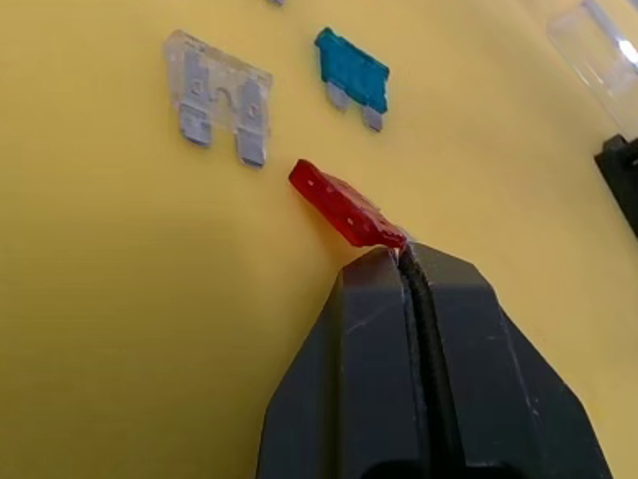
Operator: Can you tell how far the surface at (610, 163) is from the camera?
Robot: From the lens, the surface at (610, 163) is about 10.8 in away.
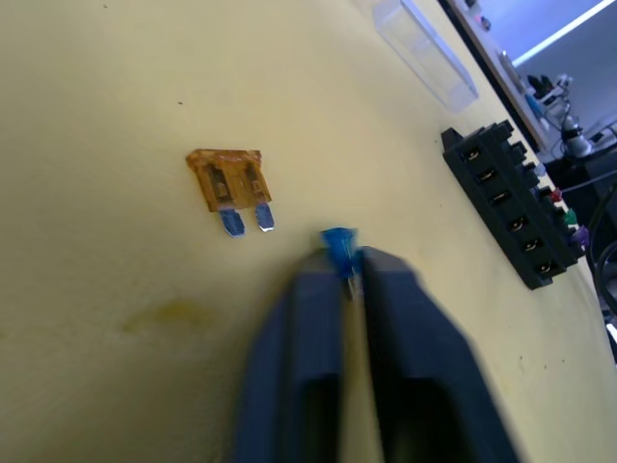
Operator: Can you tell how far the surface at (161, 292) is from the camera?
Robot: From the lens, the surface at (161, 292) is about 2.9 in away.
